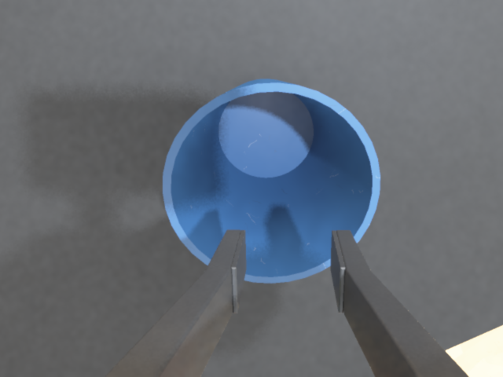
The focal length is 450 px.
Starting from the current fingertip position, how should the arm move in the gripper frame to reach the surface at 357,184? Reply in plain English.
=> Looks like 2.9 cm to the right, 0.7 cm up and 4.7 cm forward.
The gripper tips — how far from the cup? Tell me briefly.
=> About 11.2 cm straight-line.
My fingers vs the surface at 262,176: how far apart, left to right? Tell me briefly.
=> About 1.5 cm to the left.
How far would my fingertips travel in a straight line to get to the surface at 34,86? Tell me briefly.
=> Close to 16.8 cm.
How far is it, along the gripper's heading, from the fingertips to the surface at 262,176? Tell me briefly.
=> Something like 11.2 cm.
